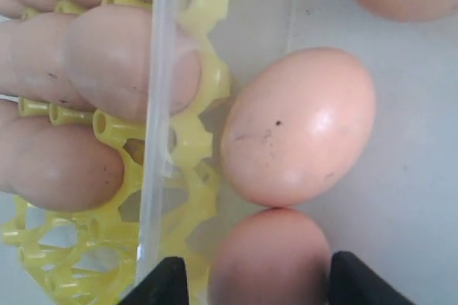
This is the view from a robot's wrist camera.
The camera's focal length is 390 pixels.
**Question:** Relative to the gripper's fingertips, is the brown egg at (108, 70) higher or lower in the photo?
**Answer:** The brown egg at (108, 70) is higher in the photo.

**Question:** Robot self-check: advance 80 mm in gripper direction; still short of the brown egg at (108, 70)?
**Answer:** no

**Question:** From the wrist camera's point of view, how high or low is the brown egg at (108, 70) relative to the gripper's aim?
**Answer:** Nudge it 60 mm up.

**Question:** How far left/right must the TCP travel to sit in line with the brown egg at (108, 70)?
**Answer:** About 51 mm to the left.

